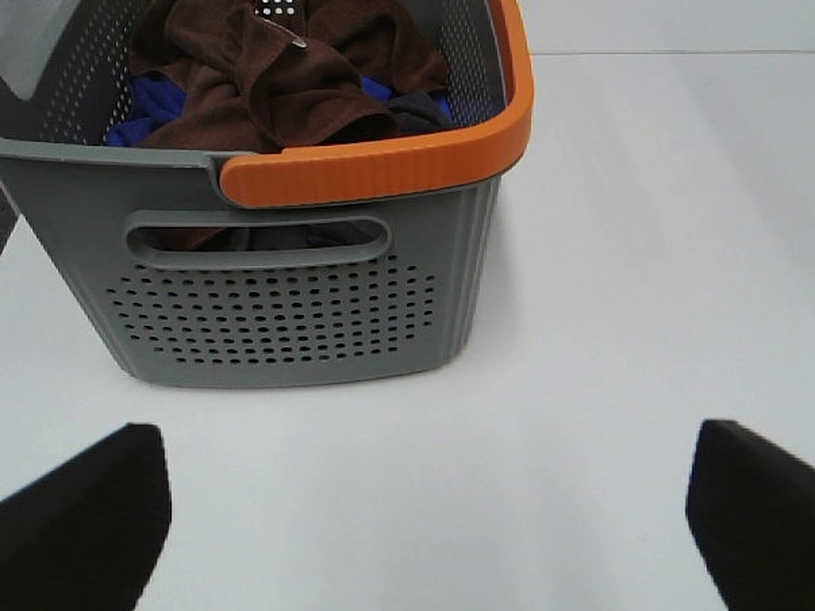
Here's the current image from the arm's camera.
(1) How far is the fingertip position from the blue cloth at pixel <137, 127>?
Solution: 16 inches
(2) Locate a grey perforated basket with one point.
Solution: <296, 310>
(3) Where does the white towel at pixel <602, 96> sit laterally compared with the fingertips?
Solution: I can't answer that: there isn't a white towel in the photo.
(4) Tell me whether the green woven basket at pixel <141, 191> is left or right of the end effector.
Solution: I can't see the green woven basket here.
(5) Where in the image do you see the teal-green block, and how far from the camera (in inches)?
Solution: I can't find the teal-green block in this picture.
